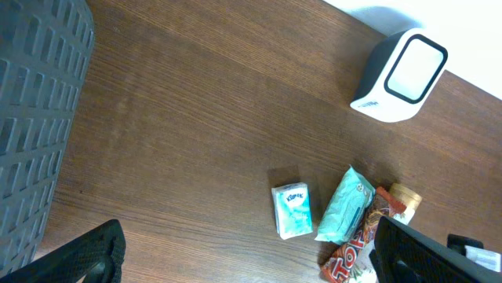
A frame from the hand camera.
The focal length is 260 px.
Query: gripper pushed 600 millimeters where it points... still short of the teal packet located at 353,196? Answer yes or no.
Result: no
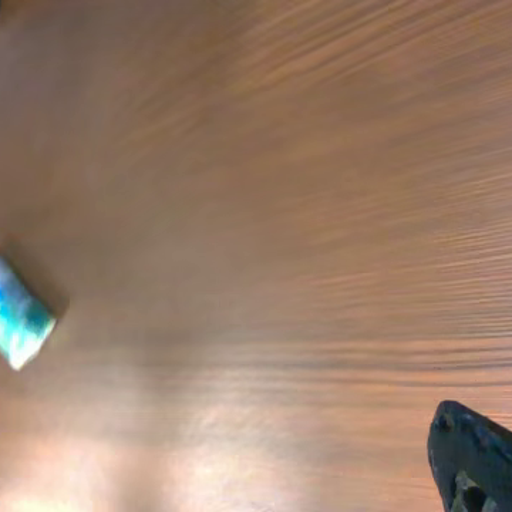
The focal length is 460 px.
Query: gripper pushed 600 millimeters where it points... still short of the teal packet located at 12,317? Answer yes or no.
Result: no
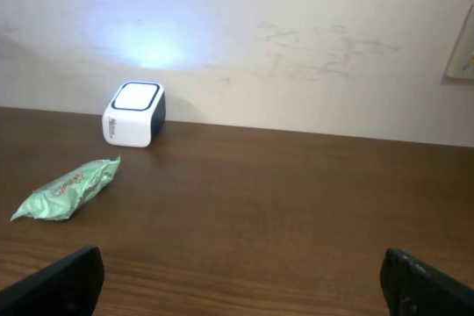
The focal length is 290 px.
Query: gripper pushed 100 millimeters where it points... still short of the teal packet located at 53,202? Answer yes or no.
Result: yes
